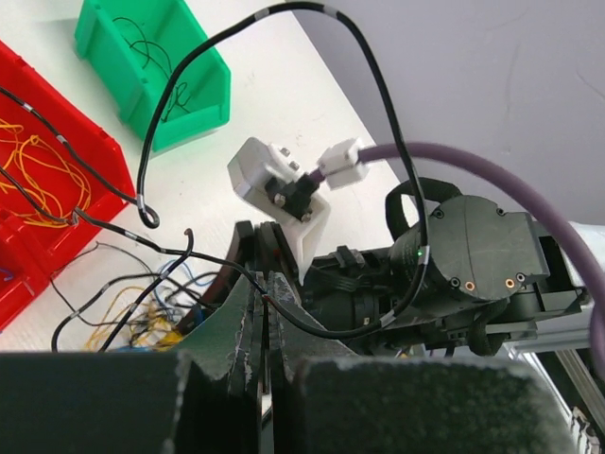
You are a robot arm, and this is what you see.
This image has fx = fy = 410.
Is the separation between point column 352, row 97 and the camera under 200 centimetres?

yes

is point column 75, row 188 more distant from the lens than point column 488, row 253

yes

Is point column 77, row 248 more distant from the camera than 18 centimetres?

yes

quick check: point column 584, row 63 or point column 88, row 284 closer to cam?

point column 88, row 284

Along the viewing direction, how far away is point column 10, row 32, in centimeters? Digits only.

41.3

